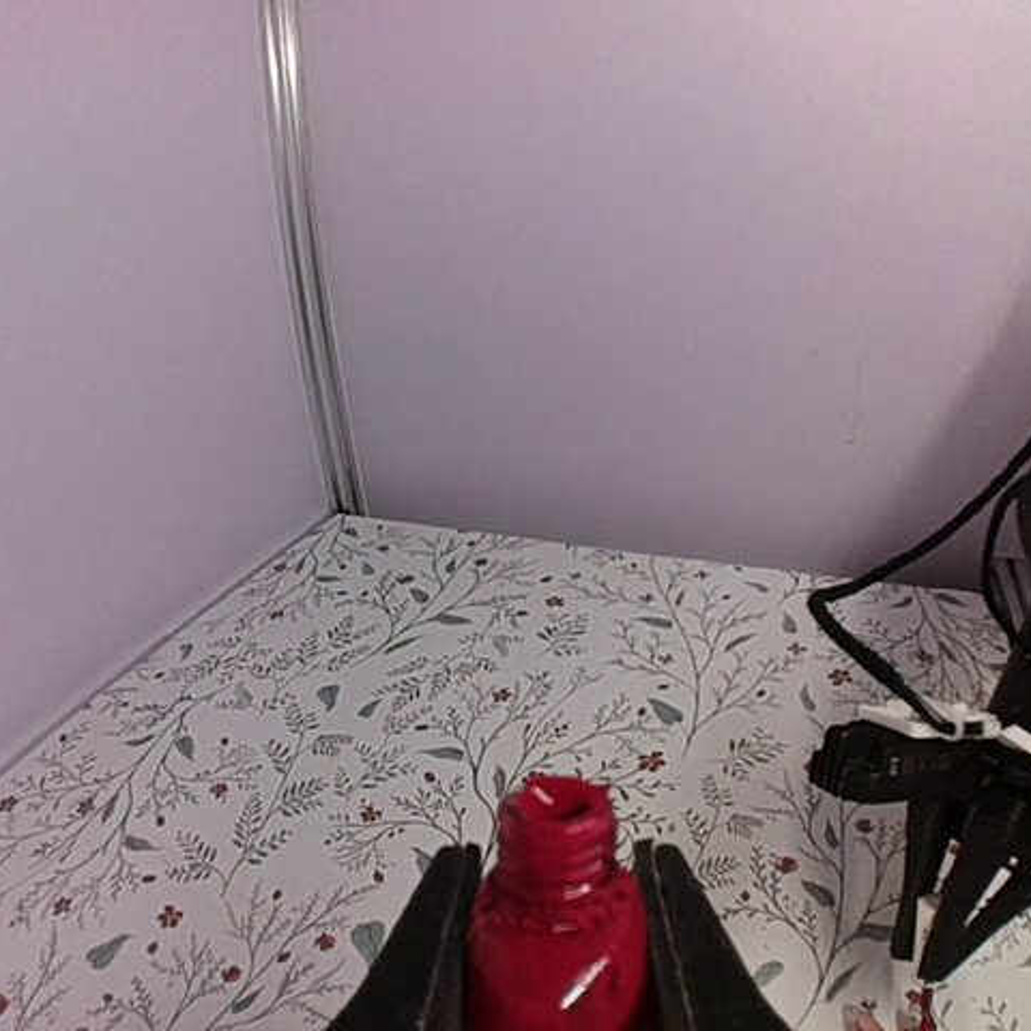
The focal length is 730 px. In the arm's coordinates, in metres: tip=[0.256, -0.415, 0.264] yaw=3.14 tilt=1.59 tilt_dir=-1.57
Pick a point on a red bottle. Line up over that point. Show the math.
Red bottle: pixel (557, 933)
Where the gripper would land: below the picture
Gap right in the picture ≈ 0.001 m
Gap up in the picture ≈ -0.022 m, ignoring height (the point only appears above the landing spot because of the viewpoint)
Picture right, in the arm's axes = (cos(yaw), sin(yaw)) = (cos(3.14), sin(3.14)) = (-1.000, 0.002)
Picture up, in the arm's axes = (-sin(yaw), cos(yaw)) = (-0.002, -1.000)
Move = gap right * picture right + gap up * picture up = 0.001 * (-1.000, 0.002) + (-0.022) * (-0.002, -1.000) = (-0.001, 0.022) m
Target = tip + move = (0.256, -0.415) + (-0.001, 0.022) = (0.255, -0.393) m
Distance to move = sqrt((-0.001)^2 + 0.022^2) = 0.022 m
Lined up before moving (within 0.02 m)? 0.022 >= 0.02, so no
